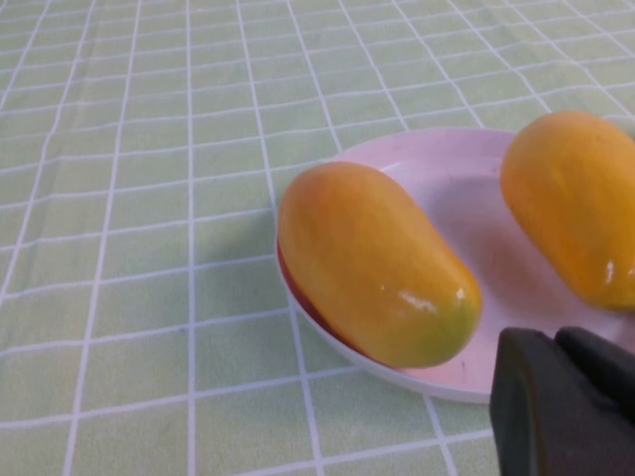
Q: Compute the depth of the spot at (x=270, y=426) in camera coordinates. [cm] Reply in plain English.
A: The spot at (x=270, y=426) sits about 23.7 cm away.
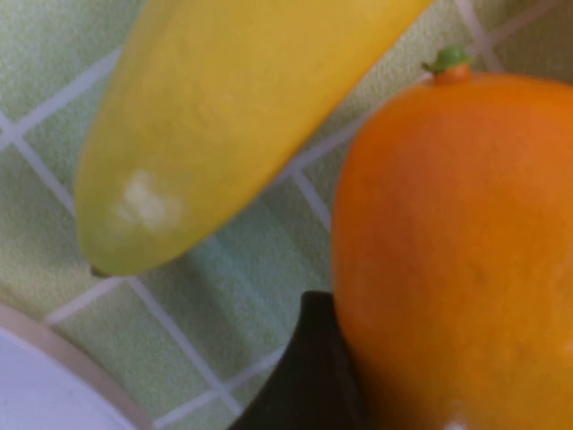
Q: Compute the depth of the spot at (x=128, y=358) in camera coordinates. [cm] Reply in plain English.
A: The spot at (x=128, y=358) sits about 13.4 cm away.
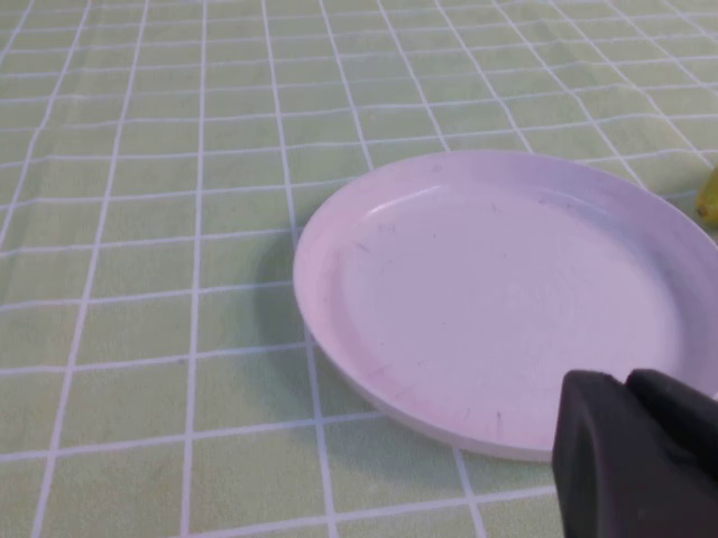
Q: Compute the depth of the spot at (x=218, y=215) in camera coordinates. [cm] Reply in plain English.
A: The spot at (x=218, y=215) sits about 34.7 cm away.
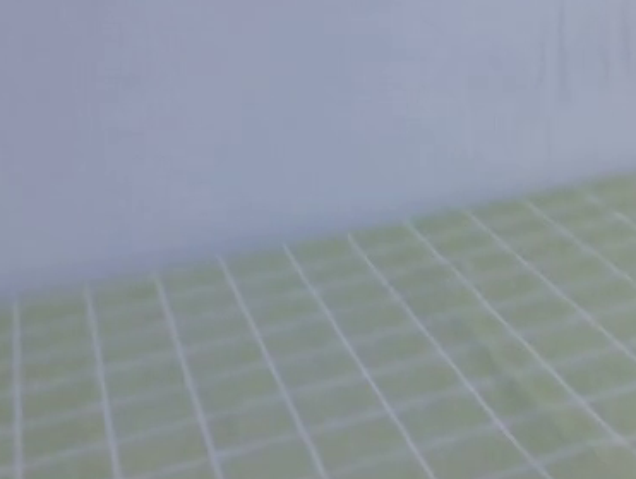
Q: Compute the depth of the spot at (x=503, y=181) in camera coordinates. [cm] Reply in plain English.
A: The spot at (x=503, y=181) sits about 78.2 cm away.
